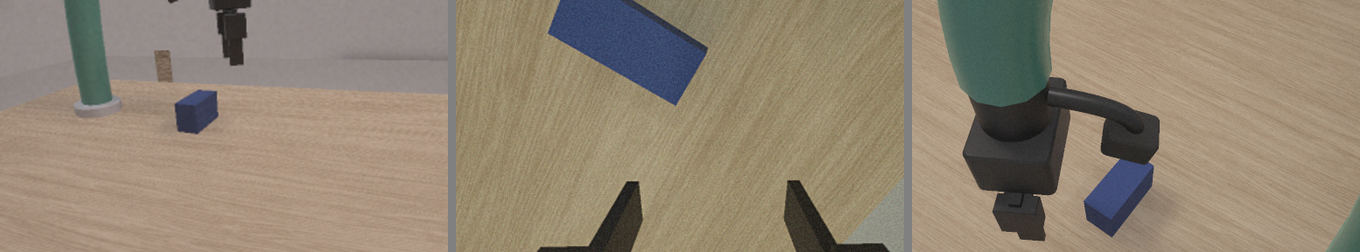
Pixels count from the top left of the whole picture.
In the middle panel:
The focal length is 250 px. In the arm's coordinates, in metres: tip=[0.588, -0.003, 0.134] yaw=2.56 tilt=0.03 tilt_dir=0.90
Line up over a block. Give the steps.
Block: pixel (626, 38)
Going straight down, the gripper lands at: (713, 128)
Gap right in the image ≈ -0.048 m
Gap up in the image ≈ 0.075 m
Image right, in the arm's axes = (cos(yaw), sin(yaw)) = (cos(2.56), sin(2.56)) = (-0.836, 0.549)
Image up, in the arm's axes = (-sin(yaw), cos(yaw)) = (-0.549, -0.836)
Move = gap right × image right + gap up × image up = -0.048 × (-0.836, 0.549) + 0.075 × (-0.549, -0.836) = (-0.001, -0.089) m
New position = tip + move = (0.588, -0.003) + (-0.001, -0.089) = (0.587, -0.092) m
Length of the move = √((-0.001)² + (-0.089)²) = 0.089 m
Already lined up (within 0.02 m)? 0.089 ≥ 0.02, so no
